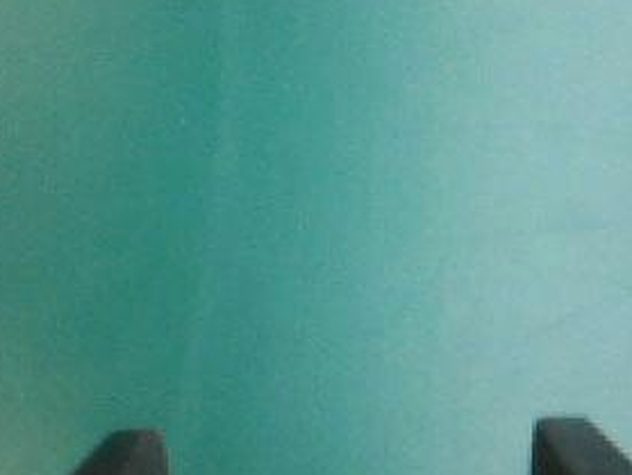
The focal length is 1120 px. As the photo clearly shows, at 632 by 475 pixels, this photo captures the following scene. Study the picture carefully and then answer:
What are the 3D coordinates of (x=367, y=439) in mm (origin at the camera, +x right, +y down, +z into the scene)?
(14, 54, 299)

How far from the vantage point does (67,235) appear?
1.031 ft

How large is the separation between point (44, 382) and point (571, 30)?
18.0 centimetres

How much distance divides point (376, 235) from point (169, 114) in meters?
0.07

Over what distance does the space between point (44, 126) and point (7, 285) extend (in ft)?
0.15

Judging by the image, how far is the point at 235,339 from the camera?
306 mm

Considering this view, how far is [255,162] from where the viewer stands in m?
0.32

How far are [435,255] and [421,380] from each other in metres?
0.04

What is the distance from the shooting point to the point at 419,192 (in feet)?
1.04

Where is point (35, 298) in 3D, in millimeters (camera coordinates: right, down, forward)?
(-77, 17, 310)

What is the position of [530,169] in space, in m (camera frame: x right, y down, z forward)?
(0.061, -0.019, 0.317)

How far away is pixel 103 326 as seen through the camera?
0.31 meters

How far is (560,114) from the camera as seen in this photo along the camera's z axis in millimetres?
321

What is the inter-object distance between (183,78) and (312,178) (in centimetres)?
4.8

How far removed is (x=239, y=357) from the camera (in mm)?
305

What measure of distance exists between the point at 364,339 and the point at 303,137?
0.06m

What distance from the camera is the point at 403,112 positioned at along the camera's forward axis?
1.056ft

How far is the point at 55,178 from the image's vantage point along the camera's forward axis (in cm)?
31.9
